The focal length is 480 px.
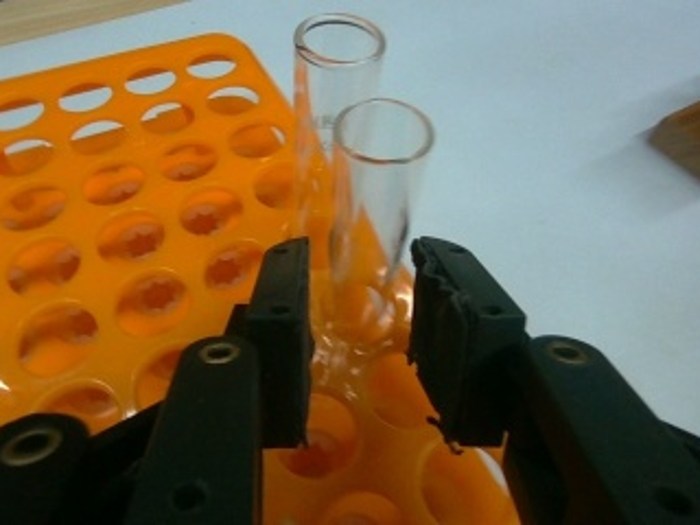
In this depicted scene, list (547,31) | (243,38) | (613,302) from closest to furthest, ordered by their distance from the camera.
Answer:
1. (613,302)
2. (243,38)
3. (547,31)

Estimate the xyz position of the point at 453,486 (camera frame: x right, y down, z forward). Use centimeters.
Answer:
(2.1, 4.6, 9.8)

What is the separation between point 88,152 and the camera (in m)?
0.14

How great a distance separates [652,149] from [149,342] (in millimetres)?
240

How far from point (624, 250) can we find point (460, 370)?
0.15 m

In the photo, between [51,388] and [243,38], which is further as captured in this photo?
[243,38]

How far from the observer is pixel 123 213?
0.13m

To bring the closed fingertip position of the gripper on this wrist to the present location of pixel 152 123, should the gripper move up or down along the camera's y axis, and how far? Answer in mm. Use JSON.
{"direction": "up", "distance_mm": 53}

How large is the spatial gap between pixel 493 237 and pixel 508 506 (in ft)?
0.39

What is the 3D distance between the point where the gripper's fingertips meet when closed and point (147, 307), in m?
0.05

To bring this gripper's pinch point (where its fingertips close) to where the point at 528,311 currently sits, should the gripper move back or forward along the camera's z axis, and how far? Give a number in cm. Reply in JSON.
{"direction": "forward", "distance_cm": 6.4}

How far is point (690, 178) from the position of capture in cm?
22.4

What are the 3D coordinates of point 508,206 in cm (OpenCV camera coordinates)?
(6.7, -2.4, 20.6)

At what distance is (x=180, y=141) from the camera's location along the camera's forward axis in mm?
146

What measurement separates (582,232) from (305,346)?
0.16m

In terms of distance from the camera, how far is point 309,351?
0.272ft

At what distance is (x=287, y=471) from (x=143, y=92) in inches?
5.61

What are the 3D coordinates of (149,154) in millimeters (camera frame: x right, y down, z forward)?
(-62, -33, 142)

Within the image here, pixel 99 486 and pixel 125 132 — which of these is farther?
pixel 125 132

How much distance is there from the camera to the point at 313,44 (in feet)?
0.27

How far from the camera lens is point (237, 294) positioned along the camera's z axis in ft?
0.39

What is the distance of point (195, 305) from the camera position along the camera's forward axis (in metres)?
0.11

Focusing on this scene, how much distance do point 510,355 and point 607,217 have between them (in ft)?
0.52

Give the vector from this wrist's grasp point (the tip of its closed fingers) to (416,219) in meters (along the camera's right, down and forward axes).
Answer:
(0.024, -0.024, 0.085)

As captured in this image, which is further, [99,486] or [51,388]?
[51,388]

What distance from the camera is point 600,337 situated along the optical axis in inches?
6.81

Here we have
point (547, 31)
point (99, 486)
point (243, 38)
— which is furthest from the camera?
point (547, 31)
